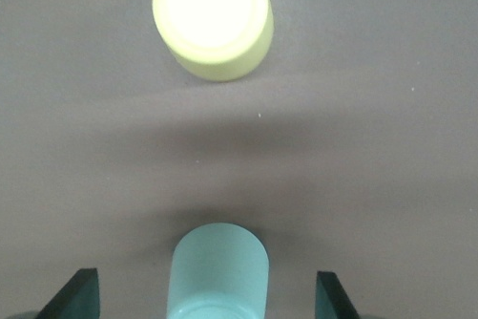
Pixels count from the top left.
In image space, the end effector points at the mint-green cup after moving down.
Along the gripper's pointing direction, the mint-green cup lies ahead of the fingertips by 50mm.
